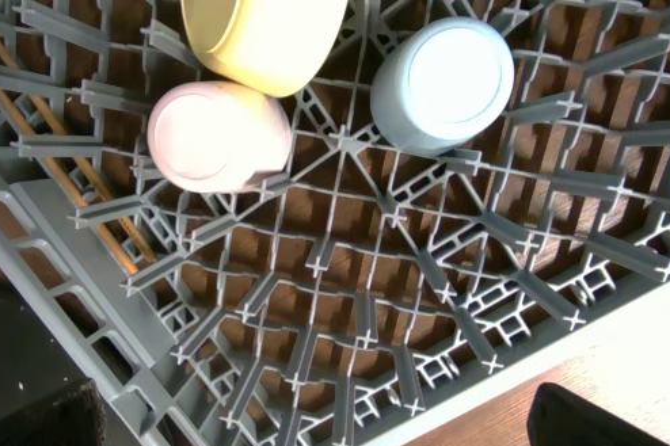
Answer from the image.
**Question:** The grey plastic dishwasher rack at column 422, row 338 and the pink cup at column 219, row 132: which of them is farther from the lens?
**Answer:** The grey plastic dishwasher rack

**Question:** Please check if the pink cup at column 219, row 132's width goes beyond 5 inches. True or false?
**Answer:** False

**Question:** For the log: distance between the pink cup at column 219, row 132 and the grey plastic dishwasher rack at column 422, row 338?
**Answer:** 22.9 centimetres

